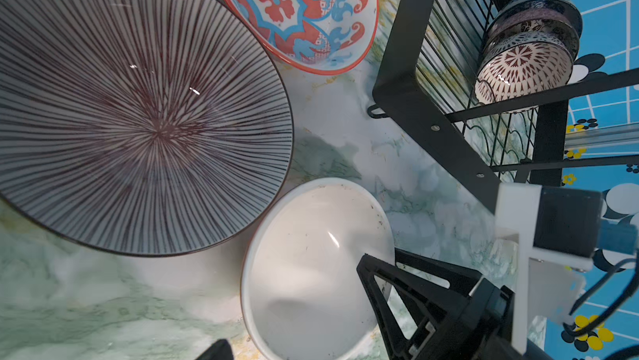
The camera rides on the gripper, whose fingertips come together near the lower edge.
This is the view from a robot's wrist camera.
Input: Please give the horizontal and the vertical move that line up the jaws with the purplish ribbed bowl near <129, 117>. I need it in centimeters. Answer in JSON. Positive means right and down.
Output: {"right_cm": -12.3, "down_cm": -6.3}
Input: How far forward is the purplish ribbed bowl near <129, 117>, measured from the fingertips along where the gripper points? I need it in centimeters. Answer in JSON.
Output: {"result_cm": 8.6}
